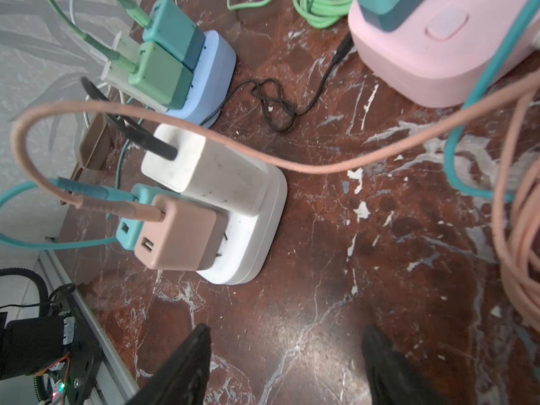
Is the teal plug at 130,226 to the right of the pink socket block at 430,58 or to the left of it, in the image? left
Say whether the pink socket block at 430,58 appears up or down from the teal plug at 130,226 in the image. up
